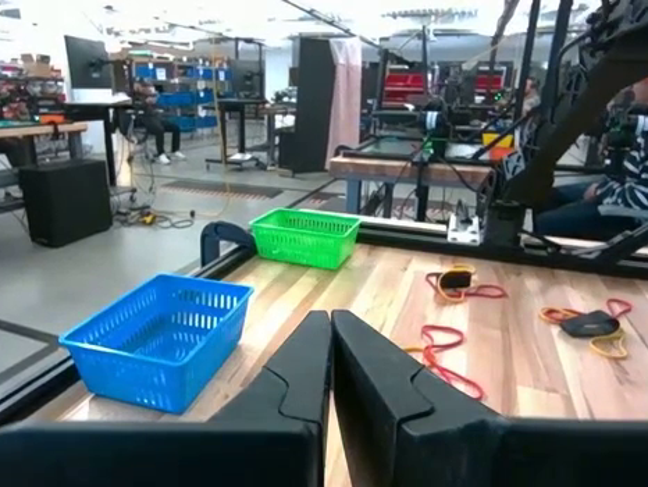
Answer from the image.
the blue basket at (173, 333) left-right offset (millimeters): 136 left
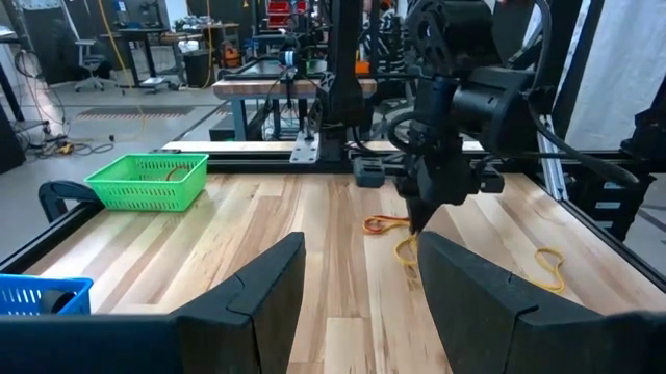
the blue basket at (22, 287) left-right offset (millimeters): 294 left
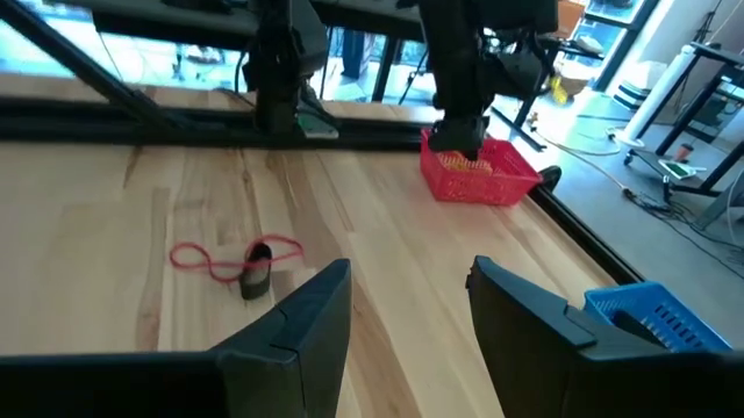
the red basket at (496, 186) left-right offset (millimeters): 147 right
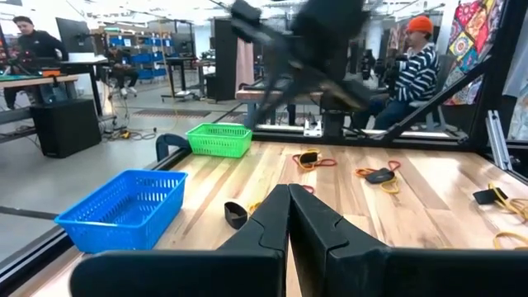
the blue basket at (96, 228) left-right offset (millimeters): 209 left
